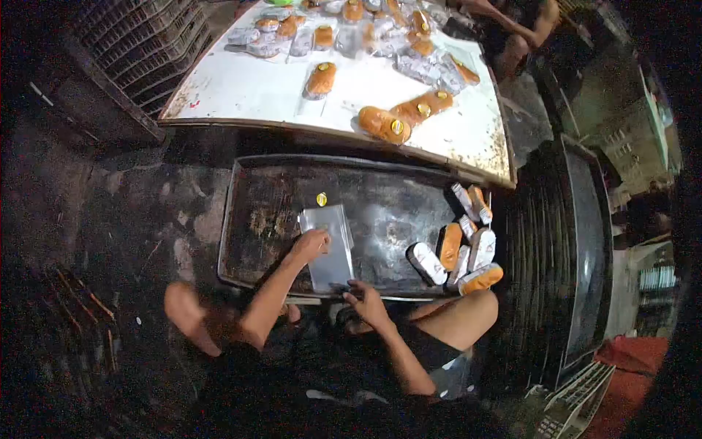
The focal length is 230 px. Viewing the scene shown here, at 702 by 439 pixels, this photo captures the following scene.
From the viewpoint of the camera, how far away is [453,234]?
635 millimetres

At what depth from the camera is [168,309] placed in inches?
13.57

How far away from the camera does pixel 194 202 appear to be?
30.25 inches

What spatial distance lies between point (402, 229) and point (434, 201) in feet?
0.49

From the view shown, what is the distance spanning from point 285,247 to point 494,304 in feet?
1.96

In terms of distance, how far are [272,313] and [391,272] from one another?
1.160 feet

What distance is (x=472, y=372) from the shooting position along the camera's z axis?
2.321ft

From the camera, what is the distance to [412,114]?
0.52 metres

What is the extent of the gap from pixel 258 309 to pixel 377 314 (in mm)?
236

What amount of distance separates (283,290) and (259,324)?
0.11 metres

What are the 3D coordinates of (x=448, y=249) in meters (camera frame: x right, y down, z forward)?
(0.305, 0.072, 0.625)

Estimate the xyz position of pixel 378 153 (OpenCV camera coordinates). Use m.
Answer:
(0.101, -0.228, 0.686)

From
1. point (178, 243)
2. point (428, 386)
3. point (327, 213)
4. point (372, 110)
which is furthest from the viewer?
point (178, 243)

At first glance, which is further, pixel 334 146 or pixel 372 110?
pixel 334 146

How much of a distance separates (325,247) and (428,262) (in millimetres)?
289

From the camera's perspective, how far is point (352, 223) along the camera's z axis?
2.117ft

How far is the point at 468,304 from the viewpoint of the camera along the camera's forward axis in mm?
484

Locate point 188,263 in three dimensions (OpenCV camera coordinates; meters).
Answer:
(-0.617, 0.150, 0.711)

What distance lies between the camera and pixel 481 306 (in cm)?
47.6

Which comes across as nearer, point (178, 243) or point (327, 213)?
point (327, 213)

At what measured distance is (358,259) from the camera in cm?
63.0

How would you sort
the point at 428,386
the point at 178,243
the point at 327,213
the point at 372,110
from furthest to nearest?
the point at 178,243, the point at 327,213, the point at 372,110, the point at 428,386

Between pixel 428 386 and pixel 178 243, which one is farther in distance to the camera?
pixel 178 243
